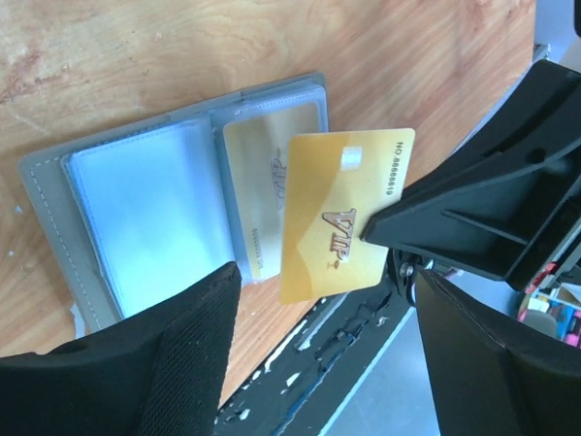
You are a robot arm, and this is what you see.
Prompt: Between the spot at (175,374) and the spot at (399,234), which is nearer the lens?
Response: Of the spot at (399,234) and the spot at (175,374), the shallower in depth is the spot at (175,374).

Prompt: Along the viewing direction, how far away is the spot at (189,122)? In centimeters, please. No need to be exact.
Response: From where the picture was taken, the spot at (189,122) is about 18 cm away.

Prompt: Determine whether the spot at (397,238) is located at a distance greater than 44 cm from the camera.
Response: No

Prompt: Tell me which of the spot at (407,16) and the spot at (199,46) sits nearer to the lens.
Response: In the depth comparison of the spot at (407,16) and the spot at (199,46), the closer one is the spot at (199,46).

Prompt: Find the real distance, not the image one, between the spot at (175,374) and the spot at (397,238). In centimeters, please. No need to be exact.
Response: Going straight from the spot at (175,374) to the spot at (397,238) covers 12 cm.

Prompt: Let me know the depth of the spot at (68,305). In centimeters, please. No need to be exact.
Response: The camera depth at the spot at (68,305) is 18 cm.

